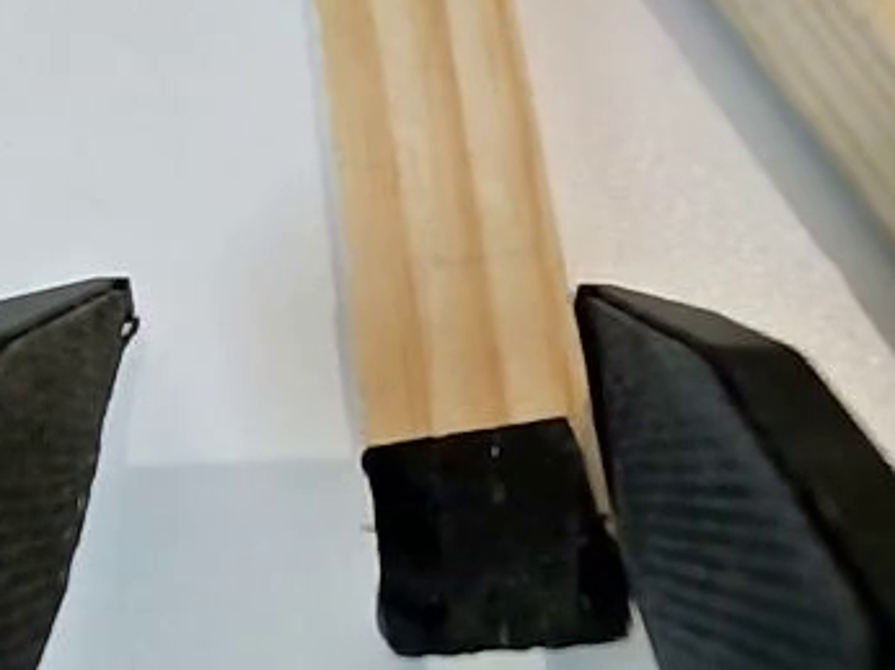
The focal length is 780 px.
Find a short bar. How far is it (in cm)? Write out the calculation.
Location: (438, 156)
Edge pixels: (332, 154), (535, 132)
Apparent size = √((535 - 332)² + (154 - 132)²) = 204 px
Physical size ≈ 2.5 cm
Distance from the camera = focal length · physical size / apparent size = 780 · 2.5 / 204 = 9.6 cm
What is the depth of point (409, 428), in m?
0.09
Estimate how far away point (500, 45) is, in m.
0.10
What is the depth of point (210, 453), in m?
0.10
